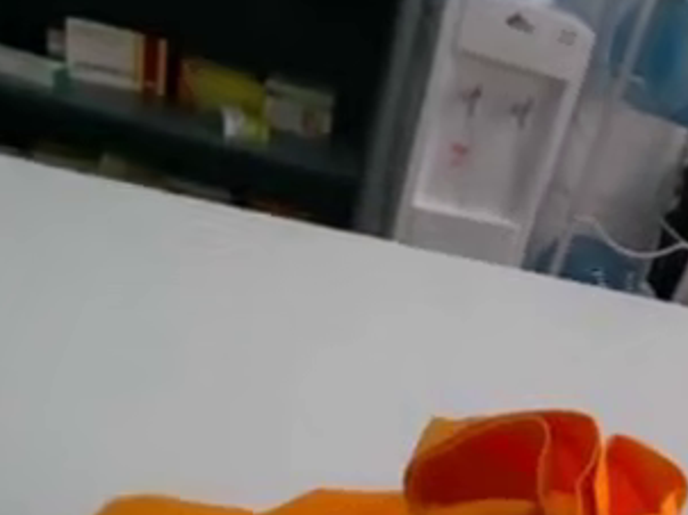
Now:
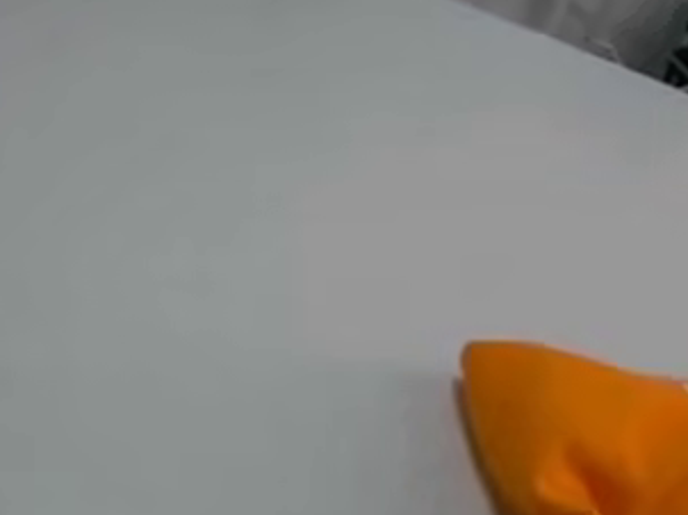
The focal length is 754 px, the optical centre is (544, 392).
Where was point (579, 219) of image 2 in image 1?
[352, 410]
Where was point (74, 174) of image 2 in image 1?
out of view
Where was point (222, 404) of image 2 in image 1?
out of view
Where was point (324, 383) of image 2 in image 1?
out of view
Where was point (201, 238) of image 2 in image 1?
out of view
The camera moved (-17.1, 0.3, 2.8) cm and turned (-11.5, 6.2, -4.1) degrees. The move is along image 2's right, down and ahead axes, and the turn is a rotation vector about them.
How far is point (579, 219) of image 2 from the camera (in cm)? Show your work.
In image 1: (352, 410)
Lens distortion: small
Corrected for the turn = (352, 410) rotated by (11.5, -6.2, 4.1) degrees = (263, 237)
Parallax in x = 263 - 579 = -316 px
Pixels from centre = 263 - 544 = -281 px
Depth = (focal length * move right - pixels from centre * move ahead) / parallax = (754 * (-17.1) - (-281) * 2.8) / (-316) = (-12893.4 - (-786.8)) / (-316) = -12106.6 / (-316) = 38.3 cm
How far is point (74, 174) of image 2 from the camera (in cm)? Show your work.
In image 1: out of view, so can't triangulate
Estimated depth: about 24.8 cm
